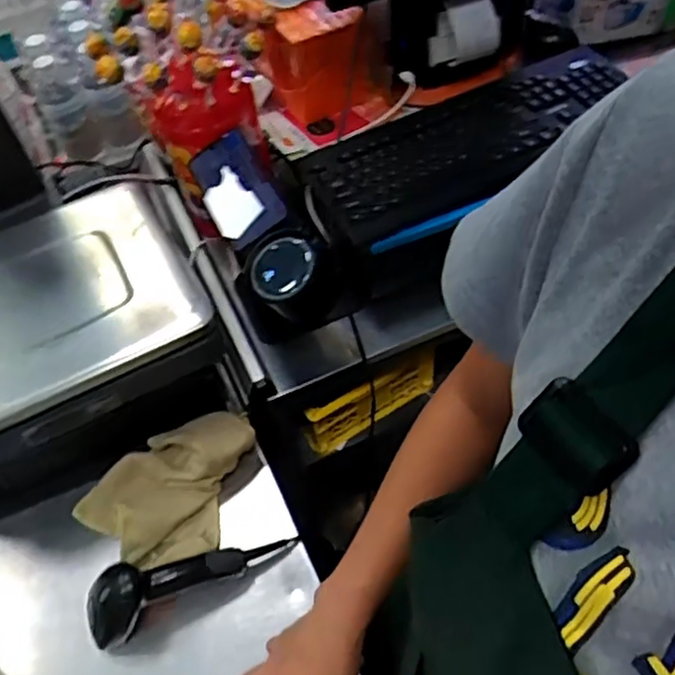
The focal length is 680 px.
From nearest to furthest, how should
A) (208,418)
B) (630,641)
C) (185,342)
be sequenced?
(630,641), (185,342), (208,418)

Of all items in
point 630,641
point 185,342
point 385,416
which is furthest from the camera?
point 385,416

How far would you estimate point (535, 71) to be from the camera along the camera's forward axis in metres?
0.94

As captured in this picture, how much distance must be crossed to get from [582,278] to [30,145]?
1200 mm

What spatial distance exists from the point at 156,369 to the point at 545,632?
51.5cm

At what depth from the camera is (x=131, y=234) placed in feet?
2.61

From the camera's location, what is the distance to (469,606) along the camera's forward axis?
324 mm

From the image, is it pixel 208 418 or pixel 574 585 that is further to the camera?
pixel 208 418

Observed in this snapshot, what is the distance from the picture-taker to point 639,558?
240 millimetres

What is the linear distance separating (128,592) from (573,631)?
19.54 inches

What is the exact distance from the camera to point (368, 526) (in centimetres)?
53.0

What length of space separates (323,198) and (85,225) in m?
0.28

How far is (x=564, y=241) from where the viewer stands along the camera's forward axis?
0.946 ft

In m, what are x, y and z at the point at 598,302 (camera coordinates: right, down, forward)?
(0.103, -0.014, 0.269)

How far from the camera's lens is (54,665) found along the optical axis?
2.191 feet

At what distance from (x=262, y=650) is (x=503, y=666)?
16.72 inches

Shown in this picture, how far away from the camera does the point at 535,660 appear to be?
28.6 cm

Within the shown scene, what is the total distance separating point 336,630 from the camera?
21.17 inches

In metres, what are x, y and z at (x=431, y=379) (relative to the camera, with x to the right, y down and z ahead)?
(0.143, 0.065, 1.040)

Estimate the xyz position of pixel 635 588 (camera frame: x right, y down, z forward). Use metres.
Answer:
(0.104, 0.088, 0.239)

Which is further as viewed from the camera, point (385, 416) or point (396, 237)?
point (385, 416)

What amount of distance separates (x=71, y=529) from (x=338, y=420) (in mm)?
375

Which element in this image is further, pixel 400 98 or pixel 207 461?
pixel 400 98
